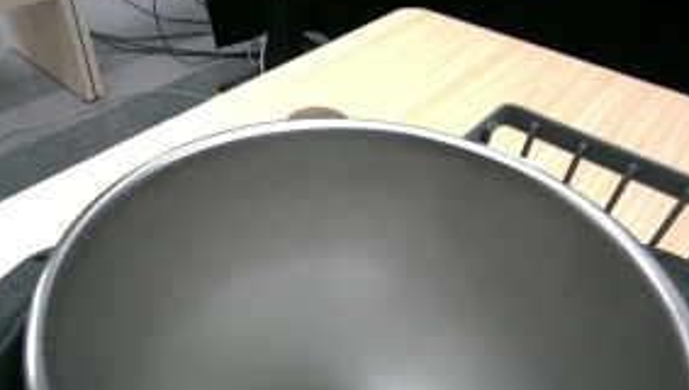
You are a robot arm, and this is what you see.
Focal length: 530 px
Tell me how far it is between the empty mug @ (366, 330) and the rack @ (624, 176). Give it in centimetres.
14.7 centimetres
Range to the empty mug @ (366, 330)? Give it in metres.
0.106 metres
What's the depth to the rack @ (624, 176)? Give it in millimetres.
208 millimetres
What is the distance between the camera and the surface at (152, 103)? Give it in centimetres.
161.9 centimetres
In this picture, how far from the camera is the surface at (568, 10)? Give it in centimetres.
99.0 centimetres
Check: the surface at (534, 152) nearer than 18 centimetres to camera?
no
